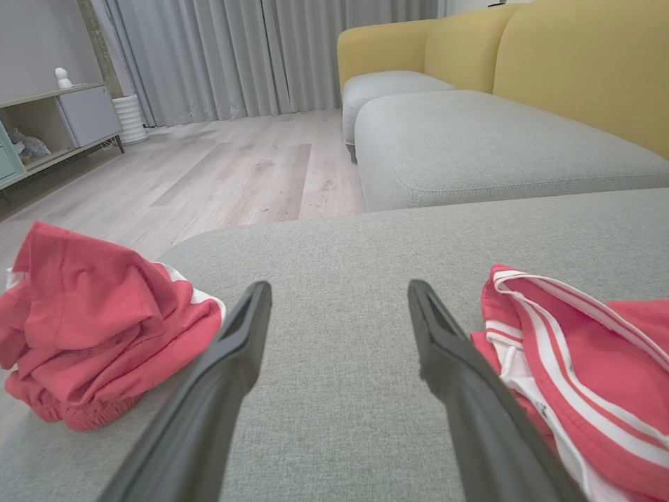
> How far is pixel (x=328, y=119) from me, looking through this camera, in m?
Approx. 3.11 m.
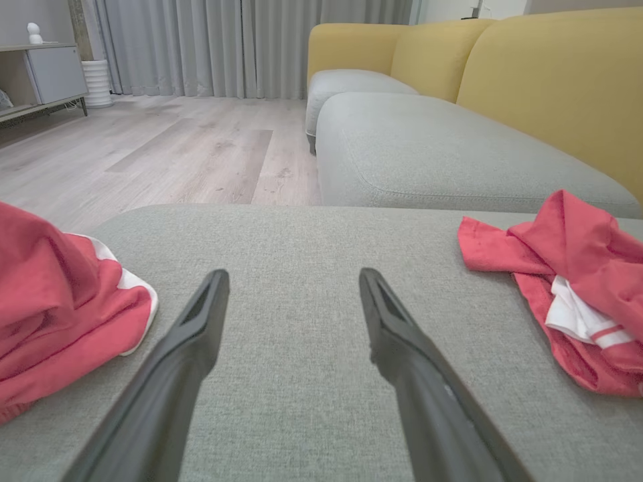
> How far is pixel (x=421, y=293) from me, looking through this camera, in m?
Approx. 0.27 m.
